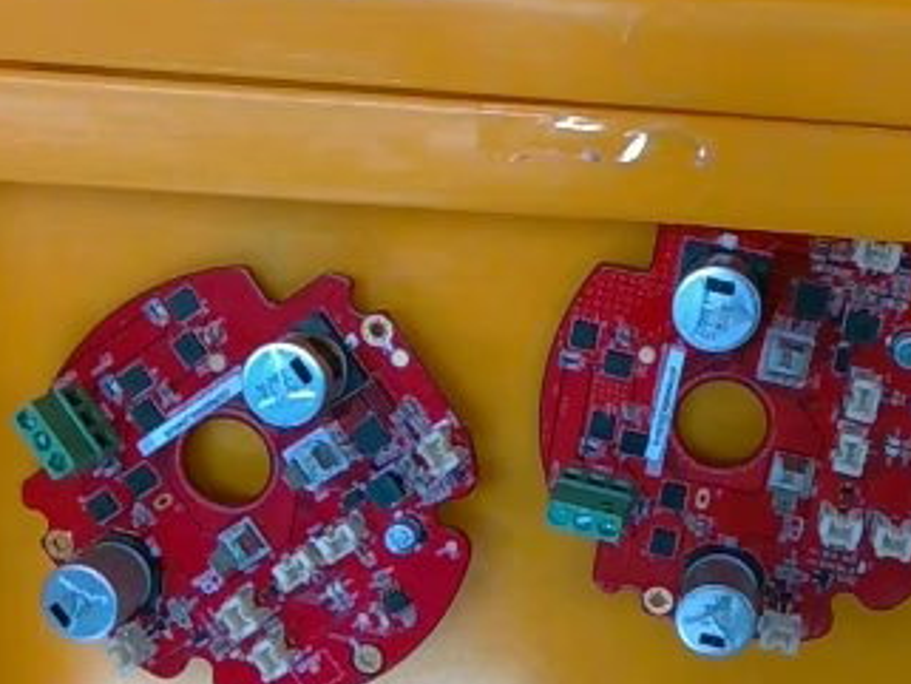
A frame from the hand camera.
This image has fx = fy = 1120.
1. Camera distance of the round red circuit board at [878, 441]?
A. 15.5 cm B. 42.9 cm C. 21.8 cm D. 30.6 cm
C. 21.8 cm
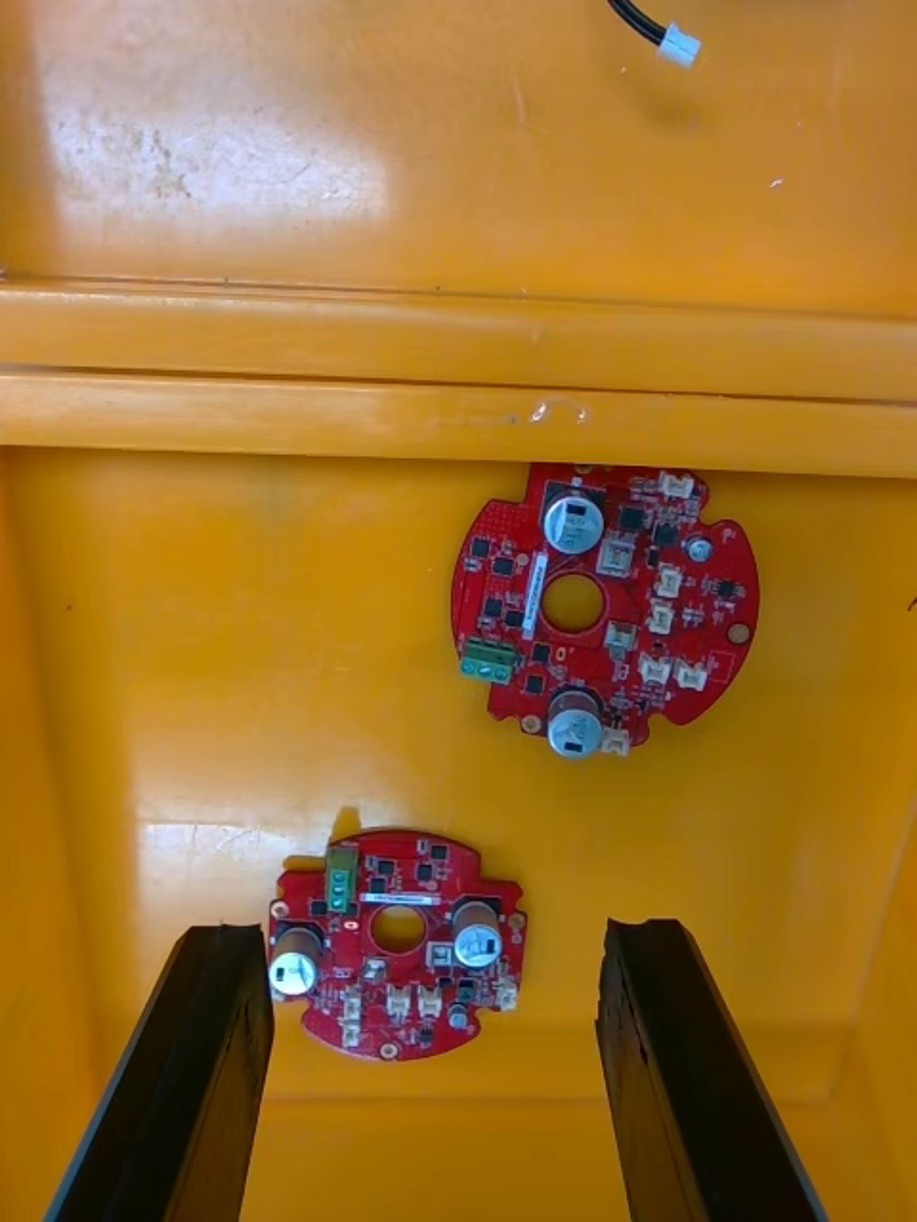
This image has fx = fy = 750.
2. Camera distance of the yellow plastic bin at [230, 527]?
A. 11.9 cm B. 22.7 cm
B. 22.7 cm
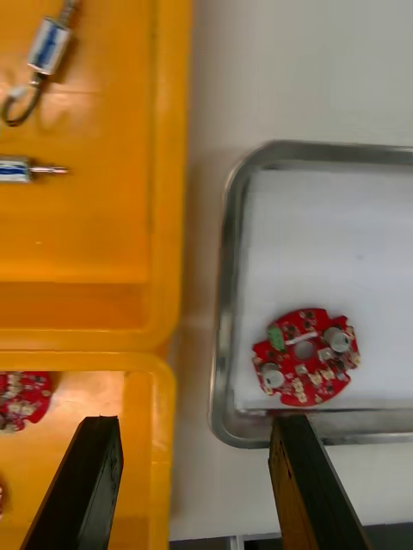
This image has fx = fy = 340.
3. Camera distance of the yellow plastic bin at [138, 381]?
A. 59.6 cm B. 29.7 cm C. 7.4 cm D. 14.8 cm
B. 29.7 cm
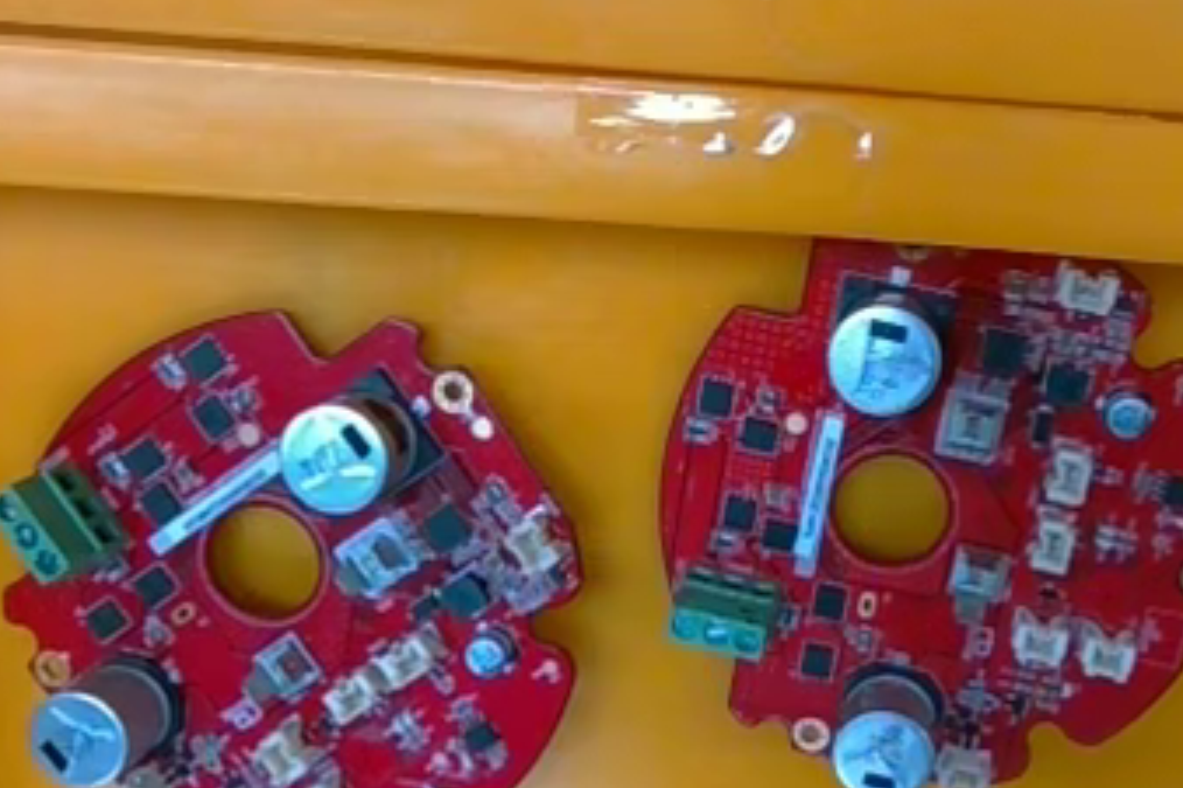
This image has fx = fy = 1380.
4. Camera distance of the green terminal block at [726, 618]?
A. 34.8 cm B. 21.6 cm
B. 21.6 cm
